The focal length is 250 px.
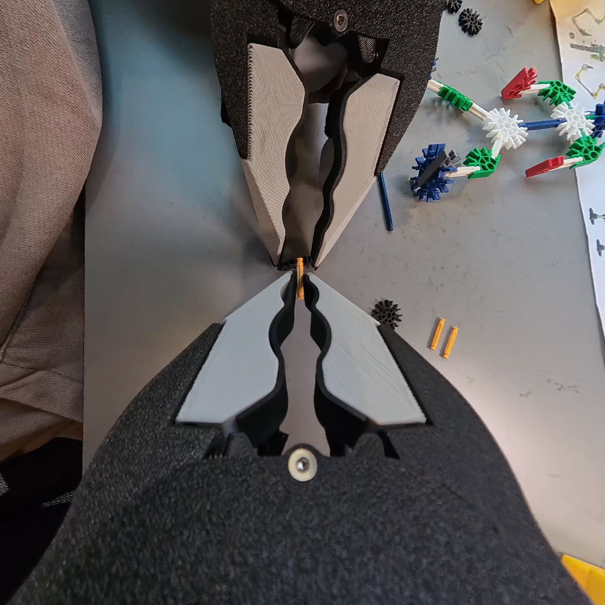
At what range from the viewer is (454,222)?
0.688 feet

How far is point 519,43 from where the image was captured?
0.243 metres

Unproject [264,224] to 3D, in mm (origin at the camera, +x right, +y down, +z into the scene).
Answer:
(-22, -45, 147)

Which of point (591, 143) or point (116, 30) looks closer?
point (116, 30)

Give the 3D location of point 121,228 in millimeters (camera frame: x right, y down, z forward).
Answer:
(-110, -45, 154)

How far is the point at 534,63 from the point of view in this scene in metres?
0.246

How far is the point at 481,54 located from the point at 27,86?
1.098 feet

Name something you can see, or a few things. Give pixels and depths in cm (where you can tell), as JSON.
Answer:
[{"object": "loose blue rod", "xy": [384, 203], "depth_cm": 19.3}, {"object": "grey rod", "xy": [432, 173], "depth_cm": 17.9}, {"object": "yellow rod", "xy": [299, 283]}, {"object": "built rod-and-connector structure", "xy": [504, 127], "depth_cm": 21.1}, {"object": "paper sheet", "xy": [589, 229], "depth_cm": 24.3}, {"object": "black connector", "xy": [293, 262], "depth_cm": 16.4}]

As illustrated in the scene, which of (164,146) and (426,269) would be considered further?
(426,269)

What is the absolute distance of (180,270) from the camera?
0.525 ft

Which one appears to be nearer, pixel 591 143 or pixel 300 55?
pixel 300 55

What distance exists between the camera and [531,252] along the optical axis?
22.5 centimetres

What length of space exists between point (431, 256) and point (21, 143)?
0.251 m

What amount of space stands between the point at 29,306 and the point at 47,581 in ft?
0.534

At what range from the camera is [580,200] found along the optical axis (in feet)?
0.798

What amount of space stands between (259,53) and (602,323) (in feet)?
1.131

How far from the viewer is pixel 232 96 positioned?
0.348 feet

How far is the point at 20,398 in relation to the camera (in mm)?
145
